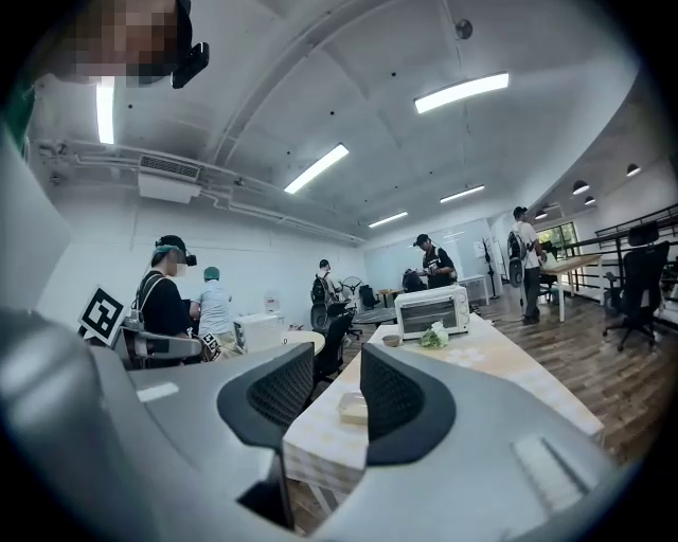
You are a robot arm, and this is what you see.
Q: Report the depth difference of the spot at pixel (427,228) with respect to the spot at pixel (434,351). In metres, please. Return JSON.
A: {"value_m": 3.94}
Q: distance the spot at pixel (216,191) and the spot at pixel (434,351)
In metres, please. Return JSON.
A: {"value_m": 3.33}
Q: Determine whether the spot at pixel (333,369) is positioned farther from the camera than the spot at pixel (386,141). Return JSON.
A: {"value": false}
Q: Please report the distance between the lens and the spot at pixel (417,233). In metres, please. Return JSON.
A: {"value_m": 4.79}
Q: depth from camera for the spot at pixel (216,191)
In metres, please. Return JSON.
A: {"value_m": 2.15}
Q: the depth at the spot at pixel (266,202)? In metres, please. Return JSON.
A: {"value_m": 3.30}
Q: Using depth, how far is the spot at pixel (417,233) from the spot at pixel (333,369)? In metres, please. Return JSON.
A: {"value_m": 4.76}
